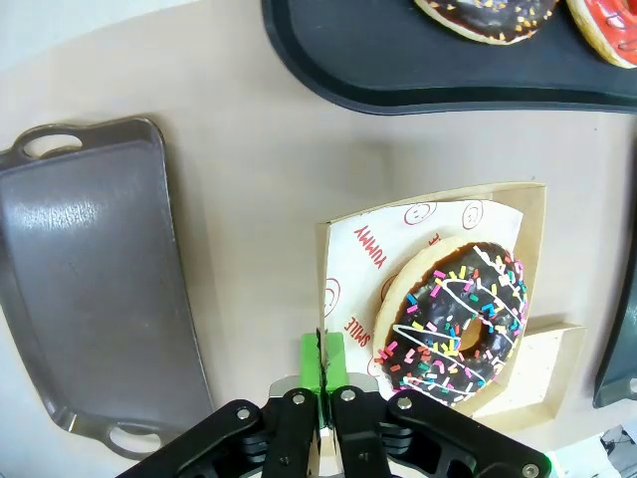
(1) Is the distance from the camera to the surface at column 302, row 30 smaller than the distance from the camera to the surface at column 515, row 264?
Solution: no
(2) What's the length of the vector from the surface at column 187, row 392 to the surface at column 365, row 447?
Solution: 14.0 inches
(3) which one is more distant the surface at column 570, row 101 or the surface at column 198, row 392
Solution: the surface at column 198, row 392
